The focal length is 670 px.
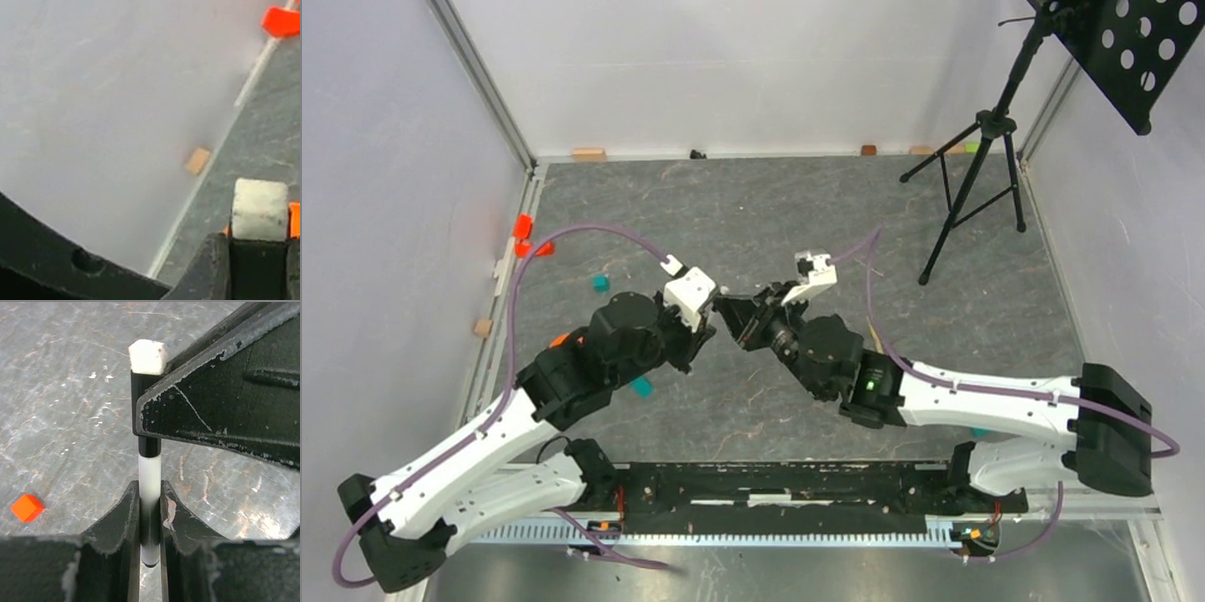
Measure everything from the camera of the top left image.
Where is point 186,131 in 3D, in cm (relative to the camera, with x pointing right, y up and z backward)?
(4.5, 2.1, -76.0)

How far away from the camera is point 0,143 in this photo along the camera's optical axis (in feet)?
2.176

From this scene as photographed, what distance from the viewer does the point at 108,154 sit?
0.717 meters

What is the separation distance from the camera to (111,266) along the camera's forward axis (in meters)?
0.180

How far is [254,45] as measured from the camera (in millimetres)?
787

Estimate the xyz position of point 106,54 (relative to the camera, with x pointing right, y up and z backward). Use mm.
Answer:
(-40, 97, -703)

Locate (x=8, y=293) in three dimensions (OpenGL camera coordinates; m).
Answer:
(-0.032, -0.033, -0.161)

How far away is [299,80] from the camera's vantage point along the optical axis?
64.5cm

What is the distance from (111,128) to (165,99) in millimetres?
71

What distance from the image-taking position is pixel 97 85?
0.703 meters

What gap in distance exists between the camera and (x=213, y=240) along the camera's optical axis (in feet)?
0.451

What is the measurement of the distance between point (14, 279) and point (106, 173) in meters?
0.562

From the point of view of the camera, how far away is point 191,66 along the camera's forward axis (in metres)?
0.752

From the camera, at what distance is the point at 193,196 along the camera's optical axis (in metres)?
0.702
